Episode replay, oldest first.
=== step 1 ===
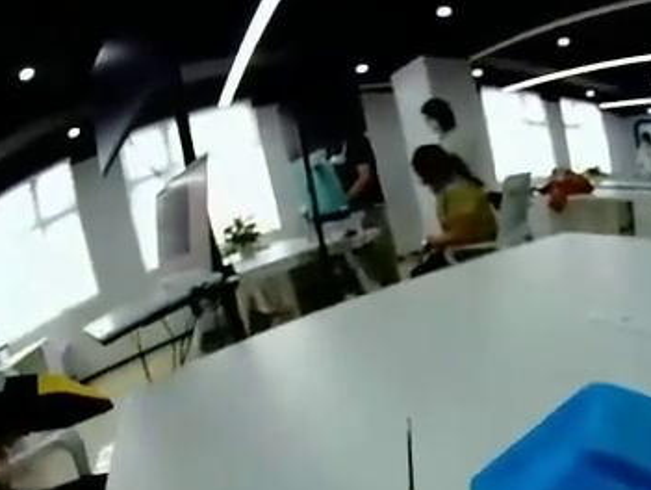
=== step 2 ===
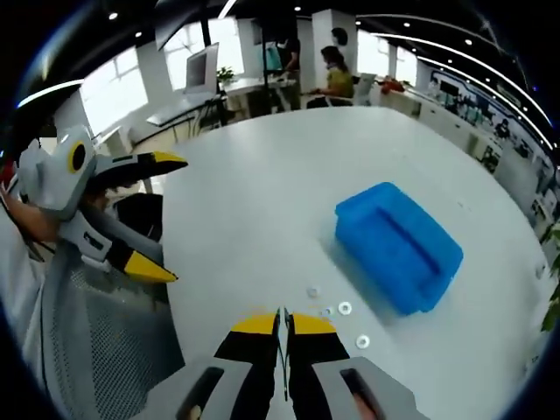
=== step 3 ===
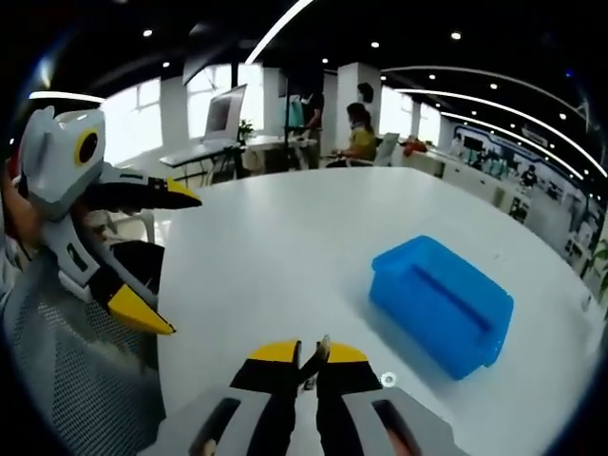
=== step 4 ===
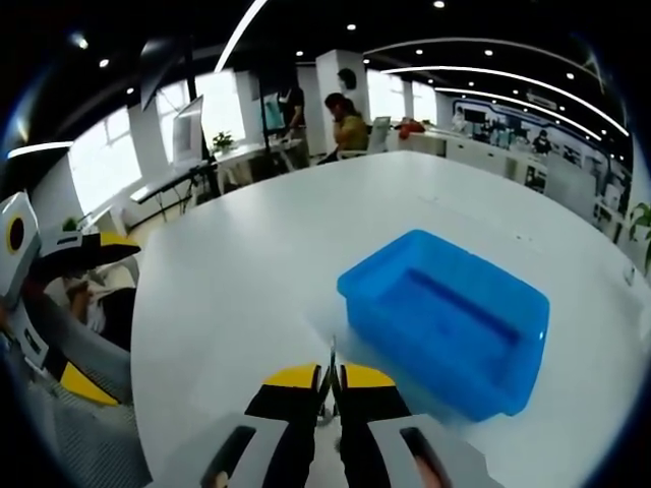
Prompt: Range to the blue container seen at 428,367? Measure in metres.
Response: 0.12 m.

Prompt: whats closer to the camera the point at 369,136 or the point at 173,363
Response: The point at 173,363.

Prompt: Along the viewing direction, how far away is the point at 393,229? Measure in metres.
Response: 0.32 m.

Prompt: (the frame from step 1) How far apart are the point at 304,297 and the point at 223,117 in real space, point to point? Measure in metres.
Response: 2.71 m.

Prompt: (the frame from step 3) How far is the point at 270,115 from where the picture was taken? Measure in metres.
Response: 3.76 m.

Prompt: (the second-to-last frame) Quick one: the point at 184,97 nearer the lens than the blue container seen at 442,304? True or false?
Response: False.

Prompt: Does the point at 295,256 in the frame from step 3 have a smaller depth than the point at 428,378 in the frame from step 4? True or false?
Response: False.

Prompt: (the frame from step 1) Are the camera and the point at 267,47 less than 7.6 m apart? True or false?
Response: True.

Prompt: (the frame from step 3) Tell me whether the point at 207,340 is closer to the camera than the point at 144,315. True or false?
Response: False.

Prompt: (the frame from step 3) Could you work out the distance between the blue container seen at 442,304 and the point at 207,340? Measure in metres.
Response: 0.28 m.

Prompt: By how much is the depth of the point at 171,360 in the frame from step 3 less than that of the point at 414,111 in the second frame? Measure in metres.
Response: 2.03 m.

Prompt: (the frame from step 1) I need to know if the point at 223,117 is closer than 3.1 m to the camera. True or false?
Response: False.

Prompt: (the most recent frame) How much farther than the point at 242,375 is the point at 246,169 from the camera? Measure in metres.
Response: 2.36 m.

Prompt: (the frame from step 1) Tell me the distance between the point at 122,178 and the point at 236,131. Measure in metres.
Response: 1.39 m.

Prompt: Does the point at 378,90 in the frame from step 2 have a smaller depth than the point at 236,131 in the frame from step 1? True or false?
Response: True.

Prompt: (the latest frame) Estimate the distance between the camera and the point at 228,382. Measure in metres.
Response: 0.15 m.

